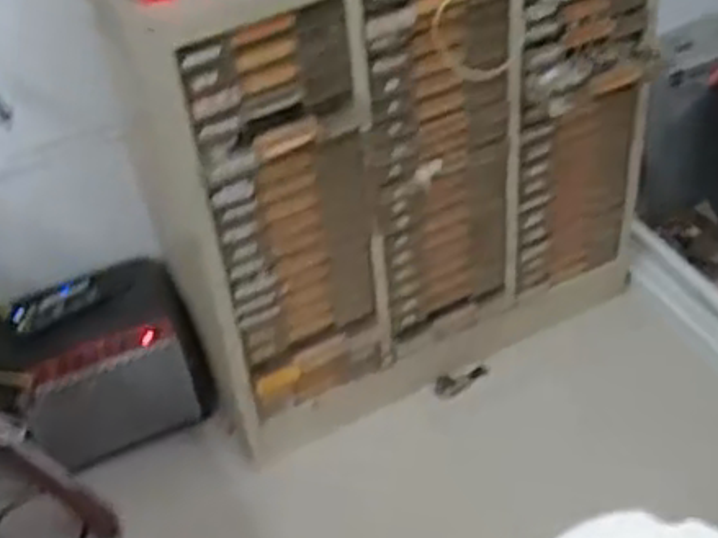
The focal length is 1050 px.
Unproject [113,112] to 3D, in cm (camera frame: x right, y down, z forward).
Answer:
(-39.9, -25.6, 171.6)

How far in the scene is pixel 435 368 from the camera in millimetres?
1926

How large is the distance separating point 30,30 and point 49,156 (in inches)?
8.68

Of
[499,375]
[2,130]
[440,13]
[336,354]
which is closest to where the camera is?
[440,13]

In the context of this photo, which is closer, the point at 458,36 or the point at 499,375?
the point at 458,36

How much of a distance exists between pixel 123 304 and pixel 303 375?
1.150 feet

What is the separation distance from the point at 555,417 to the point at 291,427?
50.1 centimetres

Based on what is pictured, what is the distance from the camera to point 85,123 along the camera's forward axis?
171.1 centimetres

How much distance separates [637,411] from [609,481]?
0.137m

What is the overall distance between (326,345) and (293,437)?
0.188 metres

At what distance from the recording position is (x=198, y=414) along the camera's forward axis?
1901 mm

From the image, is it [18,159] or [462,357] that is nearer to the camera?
[18,159]

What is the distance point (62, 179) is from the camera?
1.739 meters

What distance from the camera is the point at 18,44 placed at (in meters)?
1.564

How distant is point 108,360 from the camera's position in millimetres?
1809

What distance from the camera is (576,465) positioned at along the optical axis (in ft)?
6.303

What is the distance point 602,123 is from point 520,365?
50.5 cm

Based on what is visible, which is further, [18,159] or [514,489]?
[514,489]

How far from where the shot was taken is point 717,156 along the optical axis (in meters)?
2.298

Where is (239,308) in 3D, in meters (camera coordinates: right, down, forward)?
(-0.181, 0.059, 1.599)

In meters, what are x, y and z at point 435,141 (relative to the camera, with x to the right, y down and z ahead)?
(0.117, -0.195, 1.593)

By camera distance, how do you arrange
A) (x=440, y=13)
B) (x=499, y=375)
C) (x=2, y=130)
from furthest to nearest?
(x=499, y=375)
(x=2, y=130)
(x=440, y=13)

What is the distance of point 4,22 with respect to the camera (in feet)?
5.012
